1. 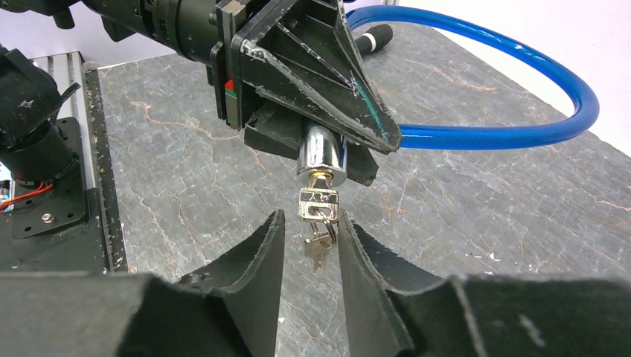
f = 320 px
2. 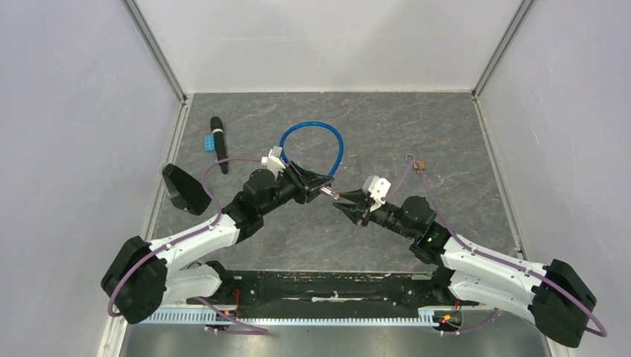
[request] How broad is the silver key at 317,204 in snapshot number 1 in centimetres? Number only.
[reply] 1.7
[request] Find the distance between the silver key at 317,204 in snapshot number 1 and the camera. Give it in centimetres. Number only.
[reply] 14.2
